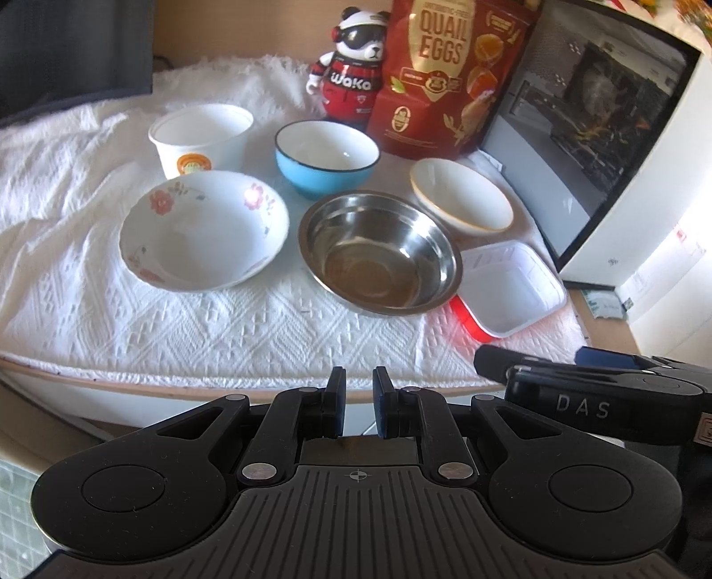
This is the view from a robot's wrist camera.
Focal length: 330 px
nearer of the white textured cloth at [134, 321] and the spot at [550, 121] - The white textured cloth at [134, 321]
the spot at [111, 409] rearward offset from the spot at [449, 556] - 0.216 meters
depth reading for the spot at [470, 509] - 0.048 meters
